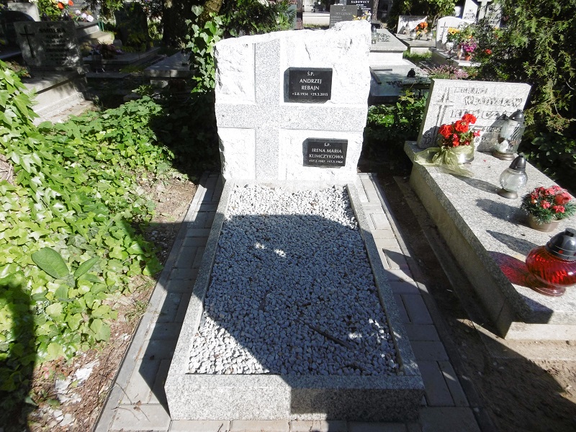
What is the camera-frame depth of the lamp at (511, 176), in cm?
235.4
